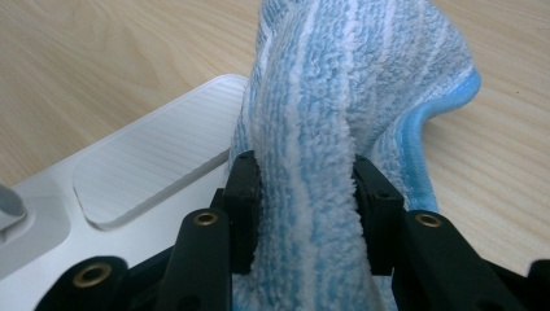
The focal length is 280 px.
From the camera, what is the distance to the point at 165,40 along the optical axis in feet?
0.64

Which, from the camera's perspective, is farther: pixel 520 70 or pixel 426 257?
pixel 520 70

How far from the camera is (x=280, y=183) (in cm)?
7.7

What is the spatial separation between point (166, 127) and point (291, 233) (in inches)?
3.76

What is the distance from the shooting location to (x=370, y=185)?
0.07 meters

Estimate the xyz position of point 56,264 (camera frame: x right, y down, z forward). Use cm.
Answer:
(-9.3, 4.7, 11.9)

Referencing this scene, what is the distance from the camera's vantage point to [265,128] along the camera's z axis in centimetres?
8.6

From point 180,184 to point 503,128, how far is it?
0.543 ft

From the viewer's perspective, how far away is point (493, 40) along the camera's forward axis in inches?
7.08

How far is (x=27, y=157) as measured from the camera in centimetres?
15.1

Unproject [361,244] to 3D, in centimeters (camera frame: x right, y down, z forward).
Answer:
(2.1, 2.2, 6.9)

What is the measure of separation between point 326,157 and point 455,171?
0.10m

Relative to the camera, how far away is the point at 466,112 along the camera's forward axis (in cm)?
15.3

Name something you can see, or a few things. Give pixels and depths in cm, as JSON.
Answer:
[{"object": "bunched blue-and-white striped cloth", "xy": [350, 78], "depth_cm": 8.6}]

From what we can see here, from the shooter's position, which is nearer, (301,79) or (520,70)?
(301,79)

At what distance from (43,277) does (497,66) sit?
0.26m

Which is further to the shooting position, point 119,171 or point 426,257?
point 119,171

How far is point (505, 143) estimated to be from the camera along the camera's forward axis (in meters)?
0.14
